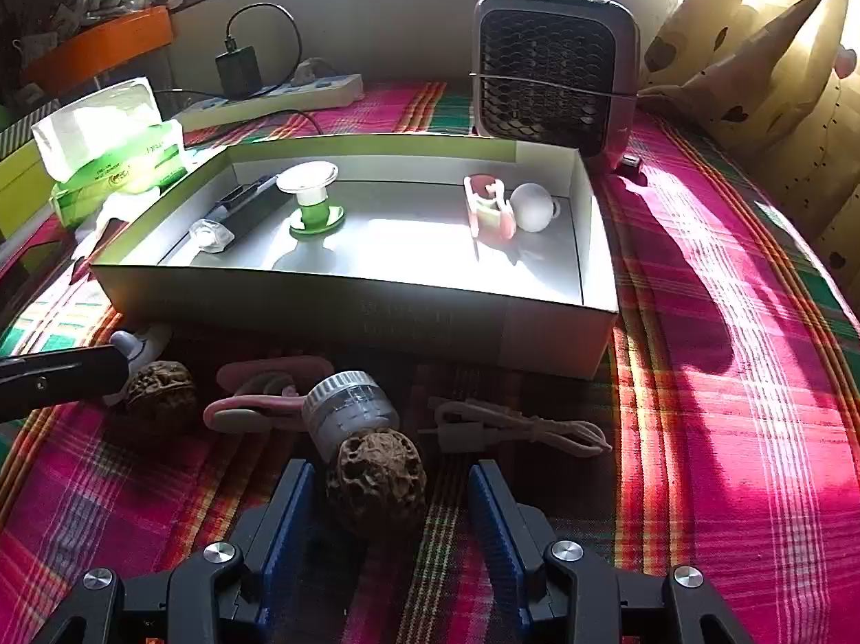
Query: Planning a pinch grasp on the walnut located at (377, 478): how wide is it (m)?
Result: 0.027 metres
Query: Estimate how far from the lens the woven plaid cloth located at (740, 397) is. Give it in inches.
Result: 5.2 inches
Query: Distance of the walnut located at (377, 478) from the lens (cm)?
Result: 10.6 centimetres
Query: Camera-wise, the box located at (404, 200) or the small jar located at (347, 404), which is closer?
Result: The small jar
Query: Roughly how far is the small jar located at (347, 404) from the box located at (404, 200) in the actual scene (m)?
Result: 0.161 metres
